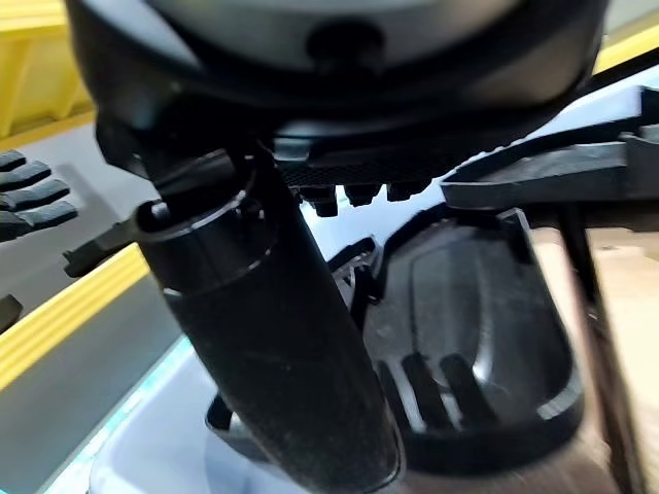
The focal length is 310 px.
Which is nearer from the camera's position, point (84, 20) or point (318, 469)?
point (84, 20)

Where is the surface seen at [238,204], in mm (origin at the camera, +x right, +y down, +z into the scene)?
(-17, -10, 61)

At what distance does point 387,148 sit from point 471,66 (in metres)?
0.022

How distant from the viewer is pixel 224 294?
0.066 m

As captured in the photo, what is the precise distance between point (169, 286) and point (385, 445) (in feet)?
0.278

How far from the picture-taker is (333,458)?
0.307ft

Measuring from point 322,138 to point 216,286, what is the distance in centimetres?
3.8

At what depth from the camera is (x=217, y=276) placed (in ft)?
0.210

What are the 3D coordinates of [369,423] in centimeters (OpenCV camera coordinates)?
(1.3, 5.1, 9.5)

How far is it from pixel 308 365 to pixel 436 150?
0.059 m

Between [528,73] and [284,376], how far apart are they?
0.258ft

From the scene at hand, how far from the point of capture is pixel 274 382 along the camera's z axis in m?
0.077

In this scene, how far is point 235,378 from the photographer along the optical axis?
2.96 inches

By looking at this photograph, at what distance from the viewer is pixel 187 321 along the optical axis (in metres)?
0.068

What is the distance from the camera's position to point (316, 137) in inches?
2.56

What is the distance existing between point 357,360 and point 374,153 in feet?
0.184

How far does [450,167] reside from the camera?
0.076 meters

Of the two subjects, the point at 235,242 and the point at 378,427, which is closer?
the point at 235,242

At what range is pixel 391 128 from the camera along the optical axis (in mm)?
61

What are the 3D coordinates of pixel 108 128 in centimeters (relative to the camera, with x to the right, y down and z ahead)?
(-4.2, -2.5, 6.1)

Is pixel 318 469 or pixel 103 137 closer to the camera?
pixel 103 137
